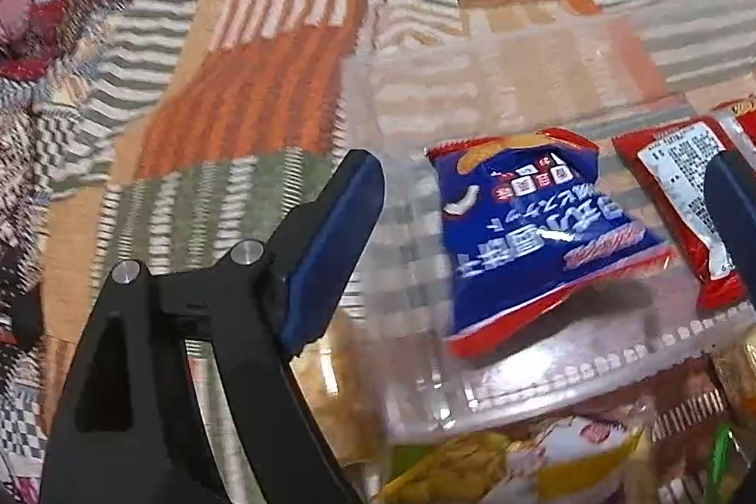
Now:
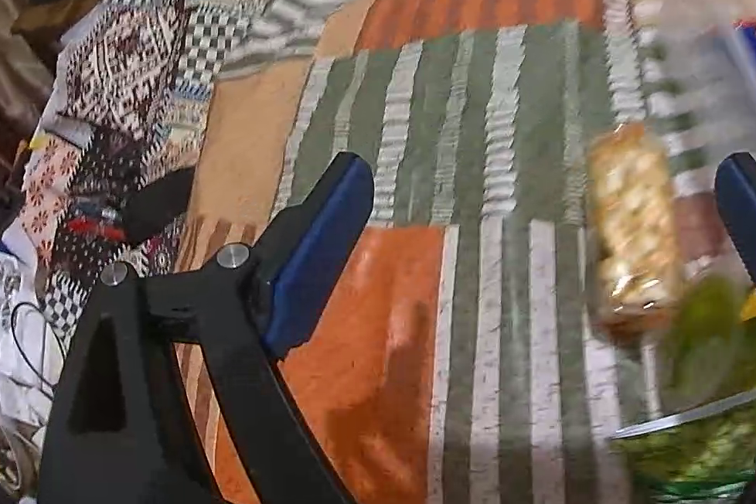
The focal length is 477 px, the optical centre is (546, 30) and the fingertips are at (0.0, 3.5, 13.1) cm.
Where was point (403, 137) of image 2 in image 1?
[163, 270]
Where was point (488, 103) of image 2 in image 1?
[217, 242]
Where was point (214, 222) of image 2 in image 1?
[57, 341]
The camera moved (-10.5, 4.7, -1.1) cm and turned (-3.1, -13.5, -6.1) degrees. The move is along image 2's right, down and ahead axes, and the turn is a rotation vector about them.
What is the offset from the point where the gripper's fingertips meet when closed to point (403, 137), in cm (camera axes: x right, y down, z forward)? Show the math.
Same point in image 1: (163, 270)
Lens distortion: too large to triangulate
Estimated depth: about 24.2 cm
Right of the camera: about -7.7 cm
Down from the camera: about 5.7 cm
Offset = (right, down, depth) - fingertips = (-7.7, 5.7, 24.2) - (0.0, 3.5, 13.1) = (-7.7, 2.2, 11.1) cm
Between the fingers? no
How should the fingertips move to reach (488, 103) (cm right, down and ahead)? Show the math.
Same point in image 1: (217, 242)
Lens distortion: too large to triangulate
Estimated depth: about 24.3 cm
Right of the camera = (x - centre x) * depth / focal length = (488 - 546) * 24.3 / 477 = -3.0 cm
Down from the camera = (y - centre y) * depth / focal length = (103 - 30) * 24.3 / 477 = 3.7 cm
Offset = (right, down, depth) - fingertips = (-3.0, 3.7, 24.3) - (0.0, 3.5, 13.1) = (-3.0, 0.2, 11.2) cm
Between the fingers? no
